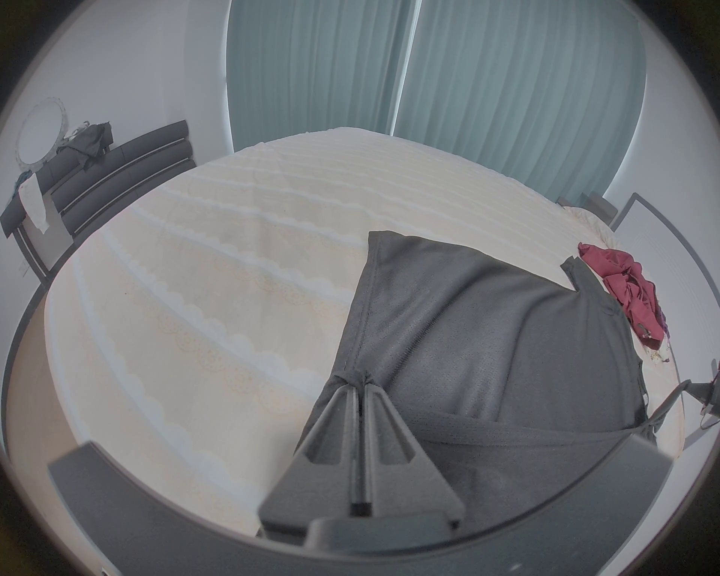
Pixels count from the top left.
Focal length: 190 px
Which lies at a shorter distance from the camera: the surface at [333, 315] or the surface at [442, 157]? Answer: Measured from the camera, the closer of the surface at [333, 315] and the surface at [442, 157] is the surface at [333, 315].
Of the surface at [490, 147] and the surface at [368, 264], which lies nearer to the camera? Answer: Of the surface at [490, 147] and the surface at [368, 264], nearest the camera position is the surface at [368, 264].
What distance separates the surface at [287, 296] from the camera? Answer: The camera sees the surface at [287, 296] at a depth of 6.3 inches.
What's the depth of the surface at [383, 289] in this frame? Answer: In camera coordinates, the surface at [383, 289] has a depth of 6.7 inches.
